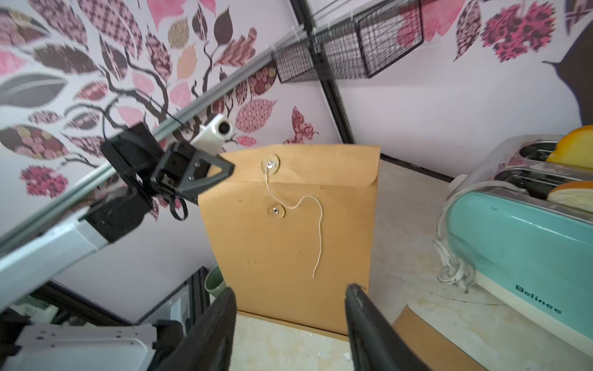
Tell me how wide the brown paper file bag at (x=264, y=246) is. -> ~0.222 m
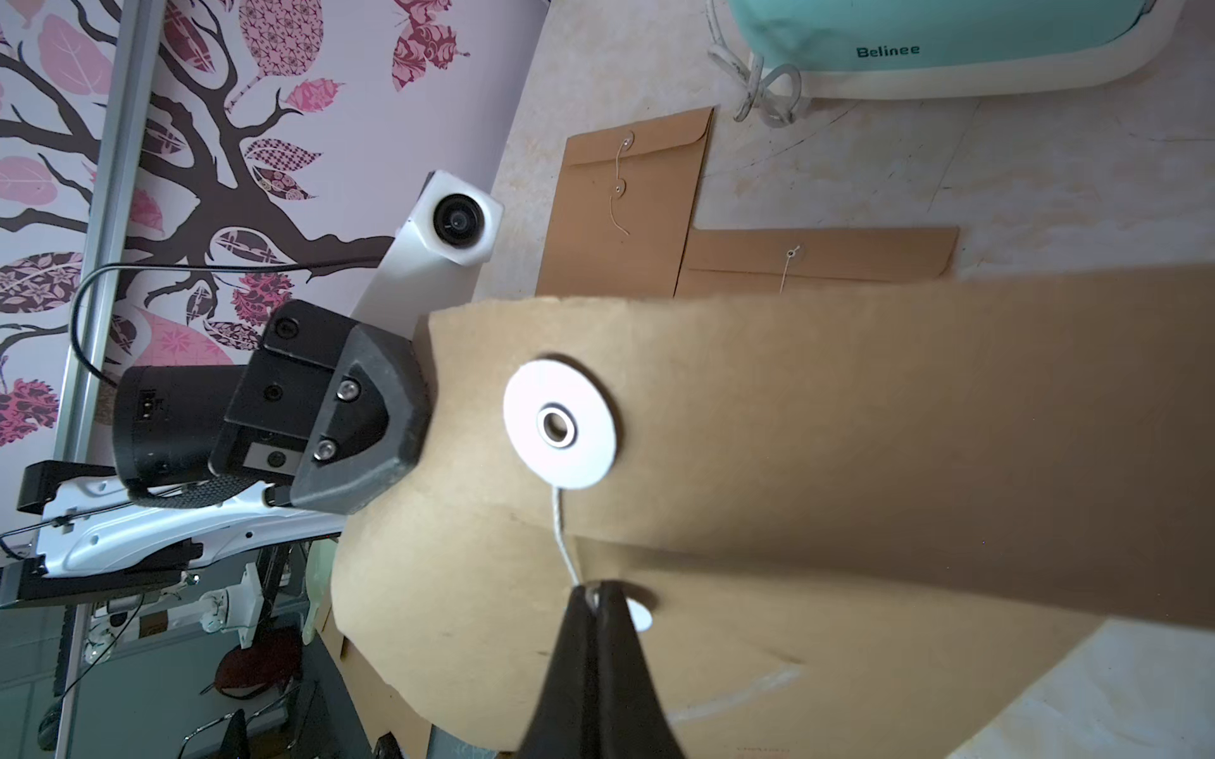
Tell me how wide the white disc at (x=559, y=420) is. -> ~0.026 m
